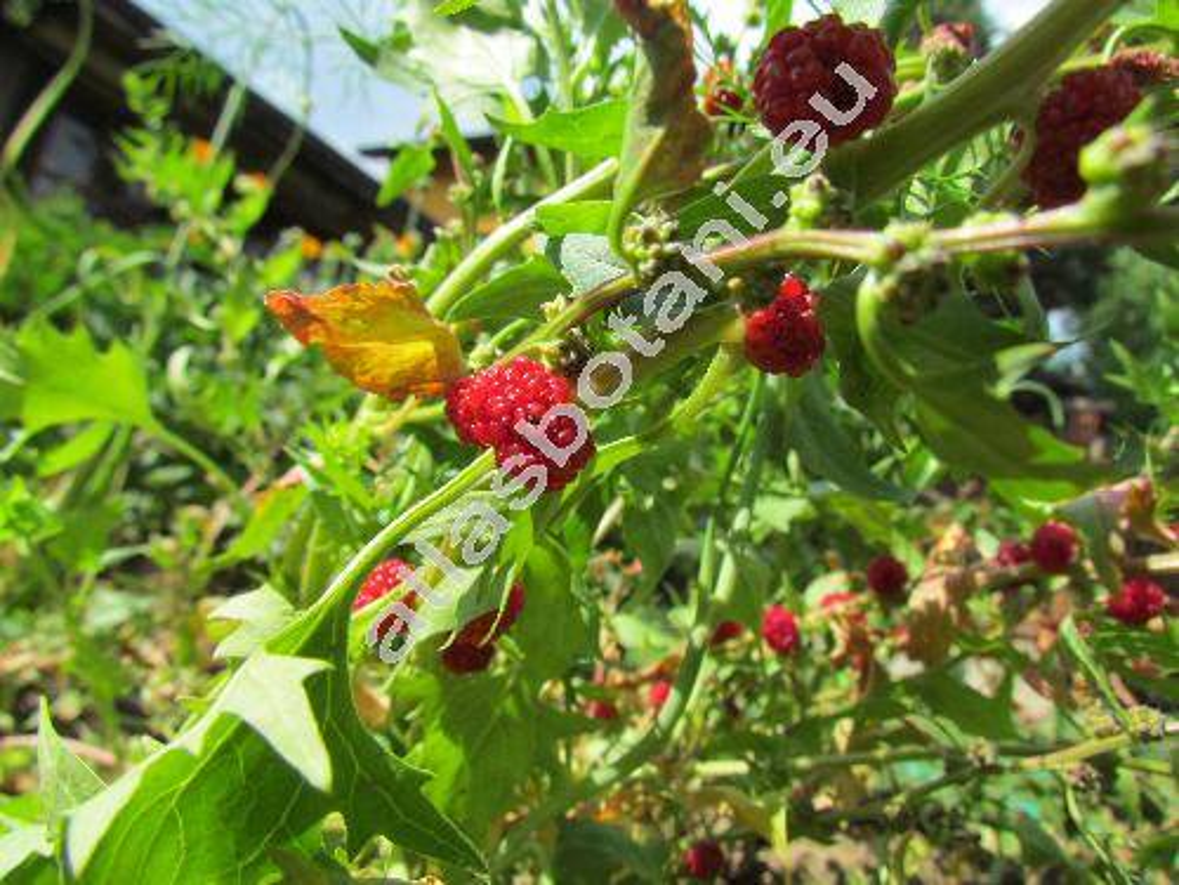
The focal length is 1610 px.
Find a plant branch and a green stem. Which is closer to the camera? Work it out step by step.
Plant branch: pixel (515, 237), depth ≈ 19.3 cm
Green stem: pixel (402, 532), depth ≈ 15.1 cm
Comparison: 15.1 < 19.3
Closer: green stem
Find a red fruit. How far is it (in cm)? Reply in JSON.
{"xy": [515, 407], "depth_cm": 14.6}
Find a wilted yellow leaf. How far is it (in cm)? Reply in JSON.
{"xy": [376, 336], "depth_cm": 15.4}
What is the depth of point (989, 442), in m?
0.121
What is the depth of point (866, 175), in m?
0.143
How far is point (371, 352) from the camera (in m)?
0.155
